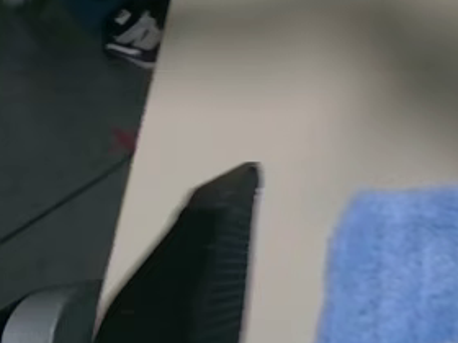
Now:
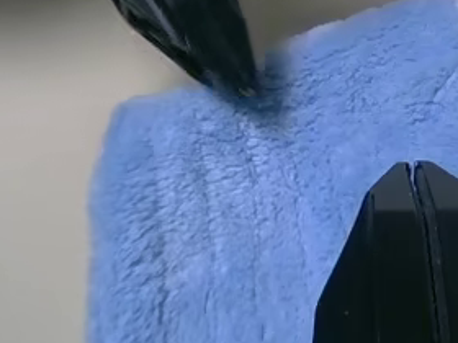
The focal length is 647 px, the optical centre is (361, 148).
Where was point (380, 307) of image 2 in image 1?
on the gripper
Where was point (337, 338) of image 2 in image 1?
on the gripper
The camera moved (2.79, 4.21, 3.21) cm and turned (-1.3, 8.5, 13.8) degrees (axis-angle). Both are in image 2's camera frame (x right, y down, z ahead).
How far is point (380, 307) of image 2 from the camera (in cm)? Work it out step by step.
Same point in image 1: it moves with the camera, so can't triangulate
Depth by eye ≈ 8.6 cm
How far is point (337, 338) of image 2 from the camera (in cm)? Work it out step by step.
Same point in image 1: it moves with the camera, so can't triangulate
Depth by eye ≈ 8.5 cm
